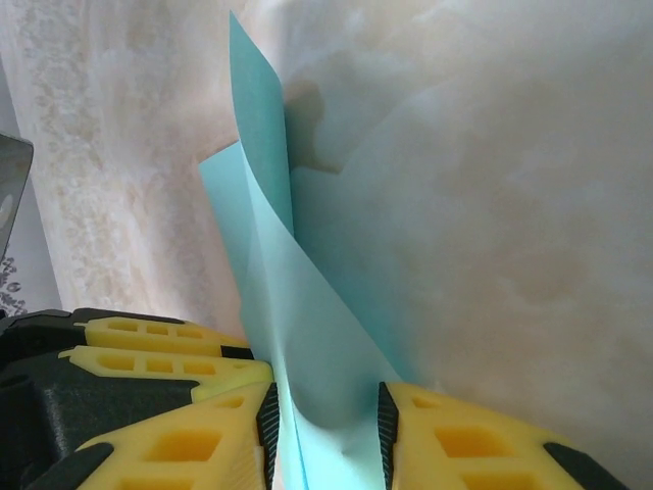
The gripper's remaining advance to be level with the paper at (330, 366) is 1.6 cm.
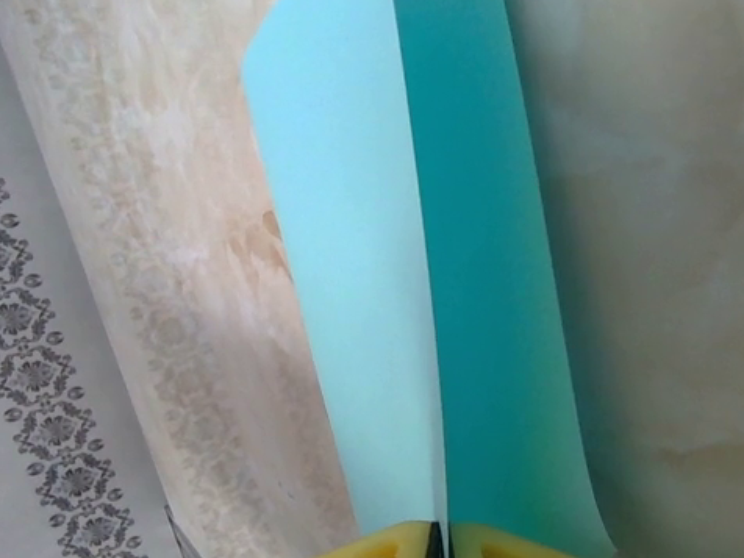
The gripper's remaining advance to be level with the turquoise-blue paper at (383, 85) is 3.0 cm.
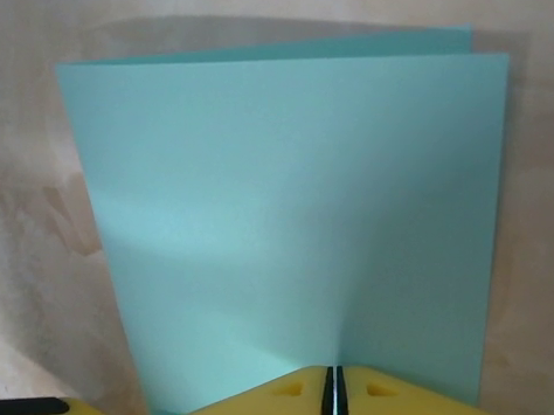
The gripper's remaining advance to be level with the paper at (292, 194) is 1.2 cm.
